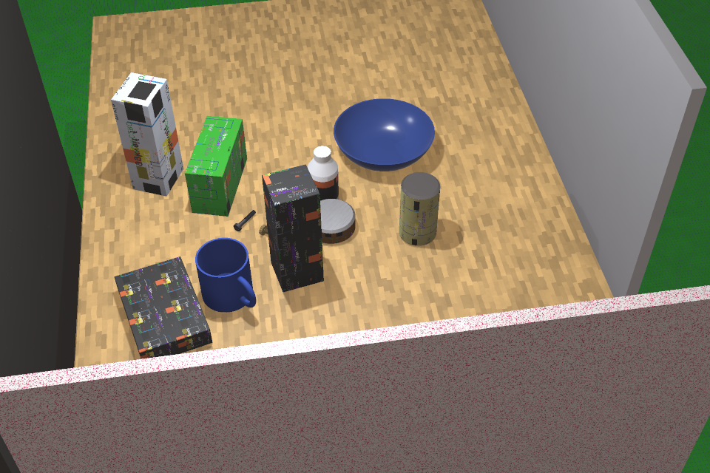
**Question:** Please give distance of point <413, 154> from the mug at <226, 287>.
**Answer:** approx 0.49 metres

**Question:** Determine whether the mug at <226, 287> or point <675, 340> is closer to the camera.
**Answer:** I'd say point <675, 340>.

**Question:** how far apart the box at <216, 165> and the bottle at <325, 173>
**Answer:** Best guess: 0.19 metres.

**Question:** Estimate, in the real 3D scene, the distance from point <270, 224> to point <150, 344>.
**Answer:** 0.27 metres or so.

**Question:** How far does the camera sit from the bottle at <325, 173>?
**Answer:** About 1.65 metres from the camera.

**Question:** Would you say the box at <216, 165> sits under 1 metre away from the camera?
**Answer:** no

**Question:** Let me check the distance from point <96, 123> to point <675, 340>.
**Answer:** My estimate is 1.21 metres.

